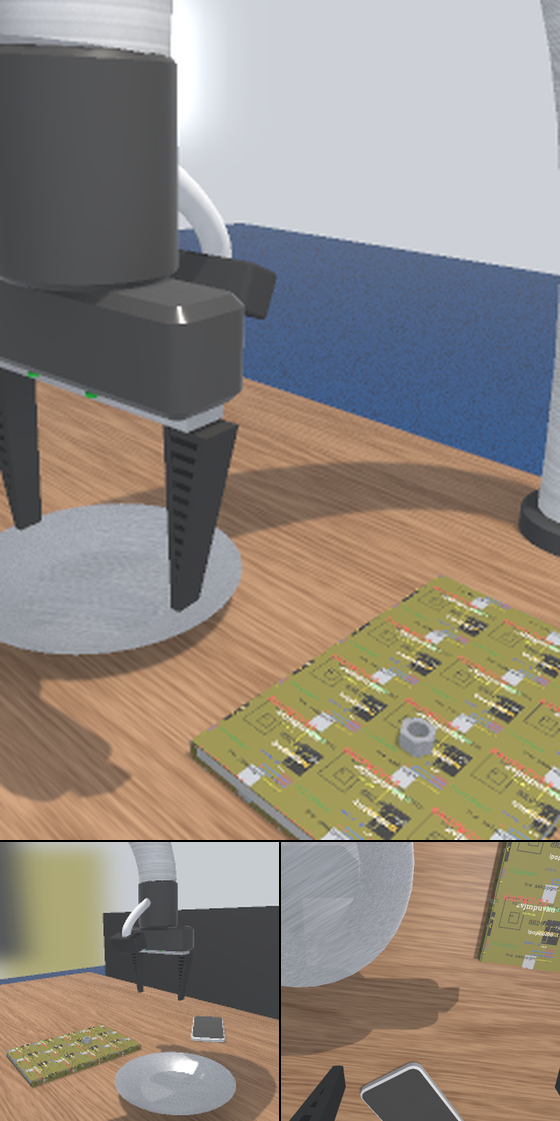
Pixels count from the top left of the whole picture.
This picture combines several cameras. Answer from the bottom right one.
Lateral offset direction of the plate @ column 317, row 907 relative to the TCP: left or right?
To bring the tool in line with the plate @ column 317, row 907, nudge it left.
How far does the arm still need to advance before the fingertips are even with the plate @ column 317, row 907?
The plate @ column 317, row 907 lies ahead of the gripper tips, along the gripper axis, by 10.7cm.
